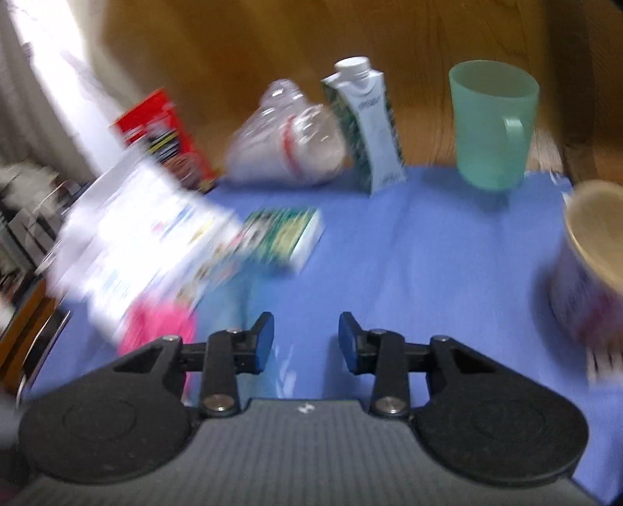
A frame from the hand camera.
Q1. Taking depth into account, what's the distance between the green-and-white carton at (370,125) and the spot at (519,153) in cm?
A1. 13.1

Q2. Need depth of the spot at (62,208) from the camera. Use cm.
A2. 58.4

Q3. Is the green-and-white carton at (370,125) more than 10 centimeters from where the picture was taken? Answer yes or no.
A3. yes

